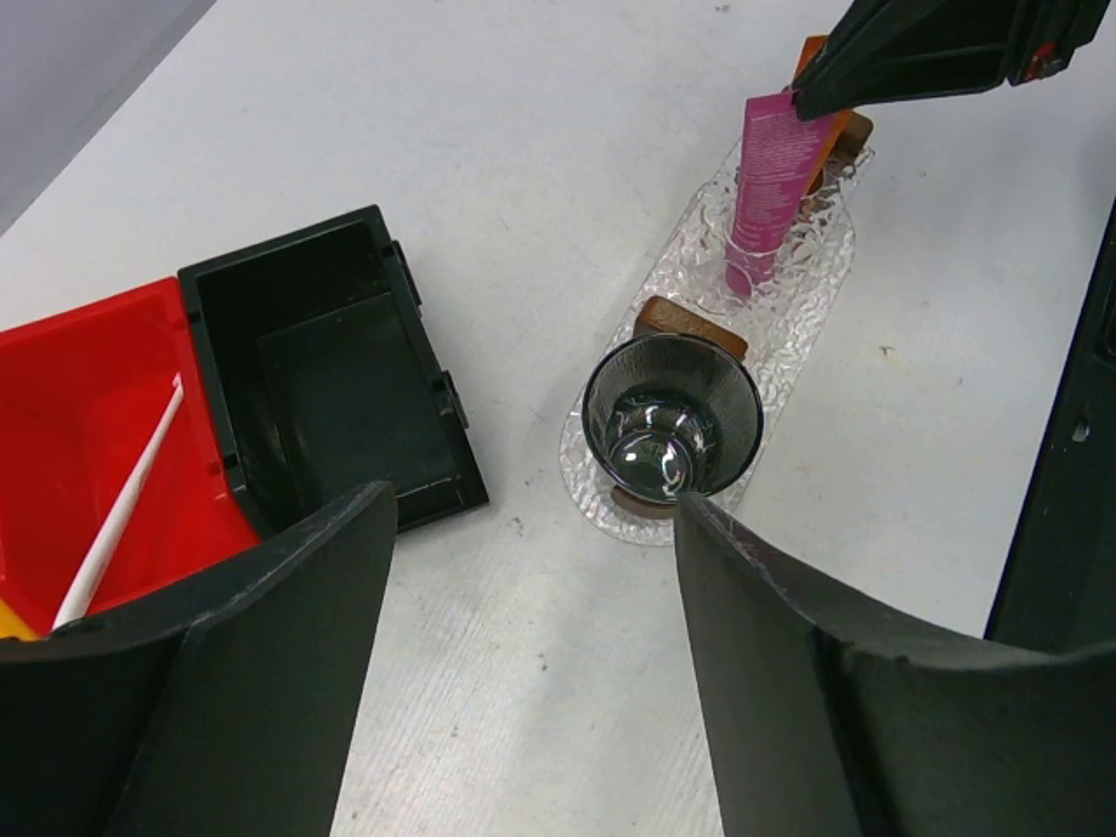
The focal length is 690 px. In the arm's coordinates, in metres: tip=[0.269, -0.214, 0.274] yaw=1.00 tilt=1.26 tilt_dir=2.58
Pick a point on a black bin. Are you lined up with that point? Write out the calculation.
Black bin: pixel (332, 393)
Spot straight below the gripper: (561, 621)
Error right in the picture ≈ -0.149 m
Error up in the picture ≈ 0.141 m
Picture right, in the arm's axes = (cos(yaw), sin(yaw)) = (cos(1.00), sin(1.00)) = (0.540, 0.841)
Picture up, in the arm's axes = (-sin(yaw), cos(yaw)) = (-0.841, 0.540)
Move = error right × picture right + error up × picture up = -0.149 × (0.540, 0.841) + 0.141 × (-0.841, 0.540) = (-0.199, -0.049) m
Target = tip + move = (0.269, -0.214) + (-0.199, -0.049) = (0.070, -0.263) m
Length of the move = √((-0.199)² + (-0.049)²) = 0.205 m
Lined up (within 0.02 m)? 0.205 ≥ 0.02, so no
